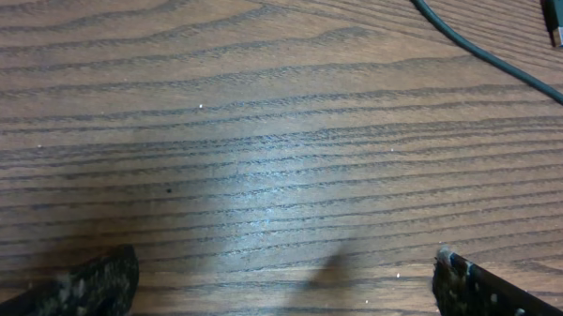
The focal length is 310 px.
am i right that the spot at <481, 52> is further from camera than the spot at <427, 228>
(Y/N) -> Y.
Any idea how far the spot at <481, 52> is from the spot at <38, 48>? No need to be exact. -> 0.22m.
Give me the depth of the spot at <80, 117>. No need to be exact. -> 0.11m.
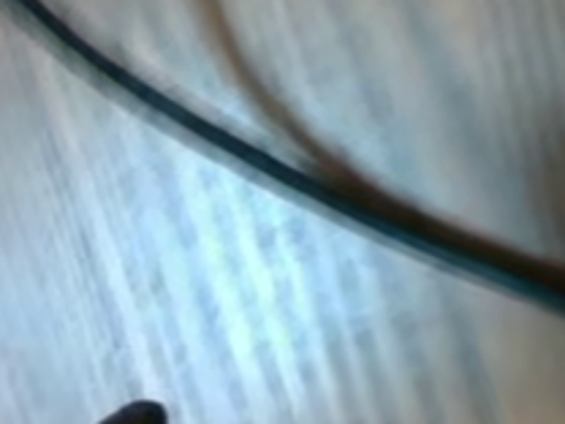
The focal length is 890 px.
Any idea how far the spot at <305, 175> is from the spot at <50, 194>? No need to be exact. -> 0.05m.
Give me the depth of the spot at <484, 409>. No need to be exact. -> 0.14m.
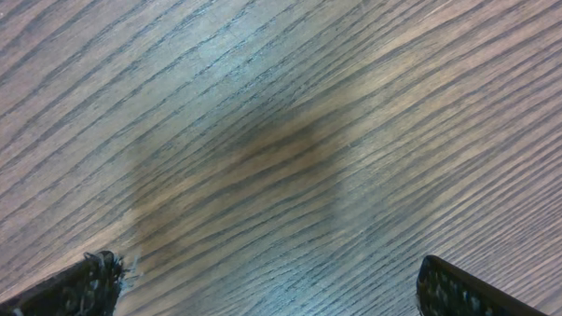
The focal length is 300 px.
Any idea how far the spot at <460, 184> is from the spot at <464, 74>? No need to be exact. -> 0.05m.
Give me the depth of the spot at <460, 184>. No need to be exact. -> 0.16m.
